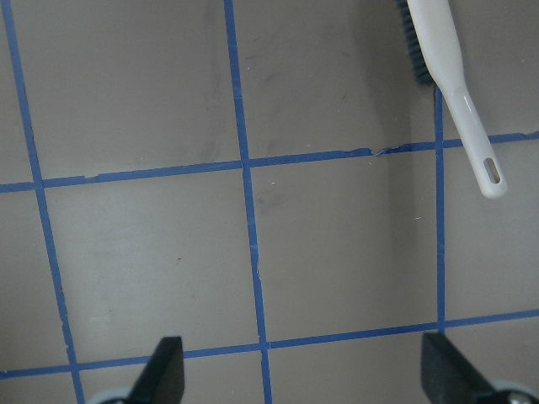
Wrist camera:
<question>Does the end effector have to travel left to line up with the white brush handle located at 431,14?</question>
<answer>No.</answer>
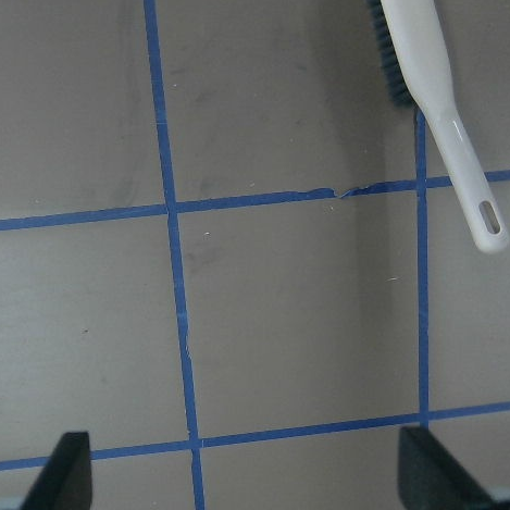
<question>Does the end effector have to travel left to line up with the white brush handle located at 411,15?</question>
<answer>No.</answer>
